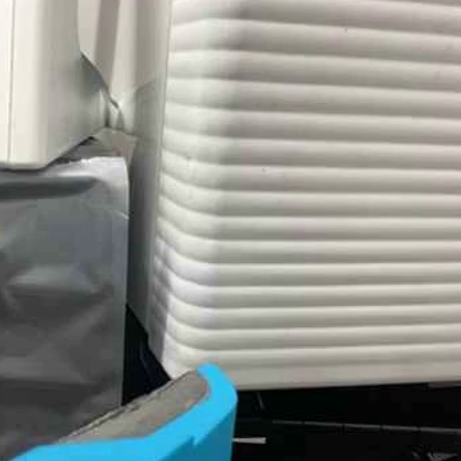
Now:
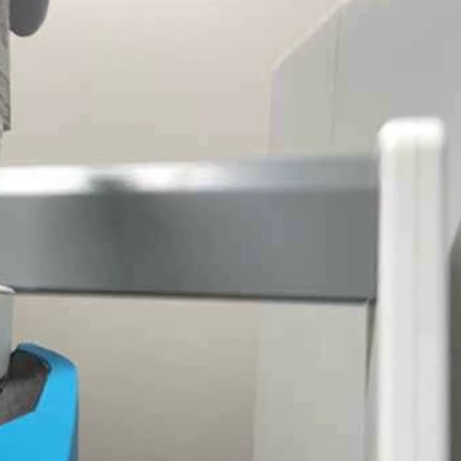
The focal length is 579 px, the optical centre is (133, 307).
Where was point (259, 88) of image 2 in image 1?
out of view
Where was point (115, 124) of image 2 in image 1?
out of view
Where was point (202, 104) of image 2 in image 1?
out of view
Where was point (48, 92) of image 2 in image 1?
out of view
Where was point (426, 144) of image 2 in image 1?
out of view
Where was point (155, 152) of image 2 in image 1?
out of view
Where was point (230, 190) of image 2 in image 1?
out of view
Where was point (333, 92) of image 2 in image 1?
out of view
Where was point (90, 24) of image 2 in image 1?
out of view
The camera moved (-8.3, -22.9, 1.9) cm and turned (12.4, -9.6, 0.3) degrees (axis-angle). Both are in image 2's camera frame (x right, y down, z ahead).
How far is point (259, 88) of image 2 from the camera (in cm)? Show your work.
Same point in image 1: out of view, so can't triangulate
Depth: about 89.0 cm
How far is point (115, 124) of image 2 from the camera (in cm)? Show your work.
Same point in image 1: out of view, so can't triangulate
Depth: about 94.9 cm
